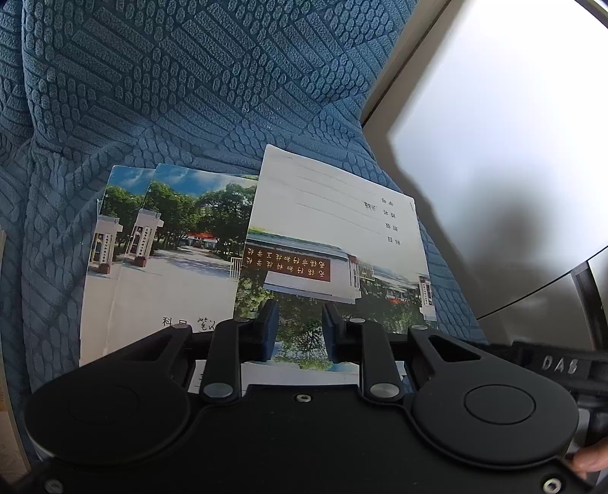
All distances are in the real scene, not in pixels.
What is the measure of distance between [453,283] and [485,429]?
24.9 cm

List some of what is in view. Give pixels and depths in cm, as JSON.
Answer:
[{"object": "blue textured cover", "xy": [190, 95], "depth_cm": 22.0}, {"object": "top notebook", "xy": [334, 243], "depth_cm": 22.1}]

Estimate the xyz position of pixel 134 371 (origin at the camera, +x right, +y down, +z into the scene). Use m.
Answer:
(-0.045, 0.034, 0.060)

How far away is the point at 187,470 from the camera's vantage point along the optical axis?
35 millimetres

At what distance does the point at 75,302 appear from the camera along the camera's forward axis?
0.429 ft

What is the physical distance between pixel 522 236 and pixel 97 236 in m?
0.406

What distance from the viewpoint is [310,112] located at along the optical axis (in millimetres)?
298

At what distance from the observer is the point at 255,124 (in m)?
0.267

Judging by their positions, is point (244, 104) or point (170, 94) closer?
point (170, 94)

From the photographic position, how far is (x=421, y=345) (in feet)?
0.269

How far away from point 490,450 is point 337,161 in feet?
0.919

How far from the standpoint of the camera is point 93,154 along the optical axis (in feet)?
0.595

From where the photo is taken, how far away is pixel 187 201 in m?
0.194

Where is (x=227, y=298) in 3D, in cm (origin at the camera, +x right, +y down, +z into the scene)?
(-4.7, 3.4, 16.8)

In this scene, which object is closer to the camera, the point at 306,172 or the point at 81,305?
the point at 81,305

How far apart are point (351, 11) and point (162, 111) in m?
0.198

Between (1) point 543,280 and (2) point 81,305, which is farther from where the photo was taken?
(1) point 543,280

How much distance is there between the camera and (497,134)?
10.44 inches
